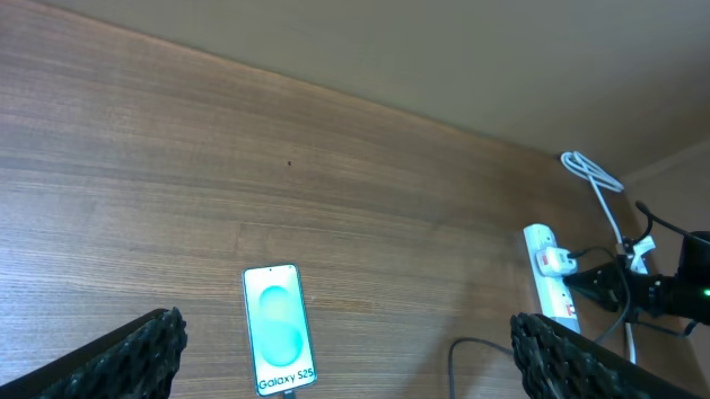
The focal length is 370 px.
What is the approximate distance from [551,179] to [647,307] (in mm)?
347

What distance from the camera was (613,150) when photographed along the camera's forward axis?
0.863 m

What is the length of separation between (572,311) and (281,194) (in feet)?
1.763

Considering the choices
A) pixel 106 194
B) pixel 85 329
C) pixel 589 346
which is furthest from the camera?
pixel 106 194

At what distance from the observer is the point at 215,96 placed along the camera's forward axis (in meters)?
0.550

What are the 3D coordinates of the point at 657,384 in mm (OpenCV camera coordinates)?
(51, 31, 61)

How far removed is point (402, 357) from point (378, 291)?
0.305 ft

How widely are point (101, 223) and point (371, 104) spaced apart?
0.469 m

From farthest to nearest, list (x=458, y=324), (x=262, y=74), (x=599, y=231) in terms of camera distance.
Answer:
(x=599, y=231) > (x=262, y=74) > (x=458, y=324)

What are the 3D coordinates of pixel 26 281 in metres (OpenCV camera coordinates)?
(-0.329, 0.082, 0.361)

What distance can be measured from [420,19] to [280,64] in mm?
235

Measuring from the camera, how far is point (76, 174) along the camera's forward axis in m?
0.423

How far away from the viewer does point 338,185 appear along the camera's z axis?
0.572 metres

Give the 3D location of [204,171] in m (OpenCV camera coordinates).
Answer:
(-0.202, -0.037, 0.490)

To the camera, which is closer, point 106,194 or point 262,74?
point 106,194

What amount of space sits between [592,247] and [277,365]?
2.292 feet

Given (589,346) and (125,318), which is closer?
(589,346)

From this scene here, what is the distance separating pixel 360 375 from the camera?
0.457 m

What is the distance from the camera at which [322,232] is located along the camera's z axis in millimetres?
524

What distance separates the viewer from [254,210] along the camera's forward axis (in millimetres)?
496

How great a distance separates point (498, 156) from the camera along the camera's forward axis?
2.559 feet

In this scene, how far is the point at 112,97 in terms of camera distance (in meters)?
0.481

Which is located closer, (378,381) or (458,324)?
(378,381)
